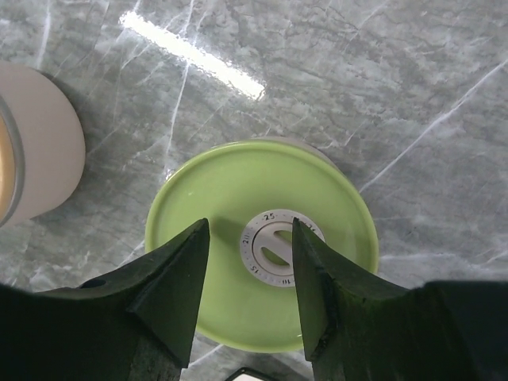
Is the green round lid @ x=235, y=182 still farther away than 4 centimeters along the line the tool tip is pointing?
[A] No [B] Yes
A
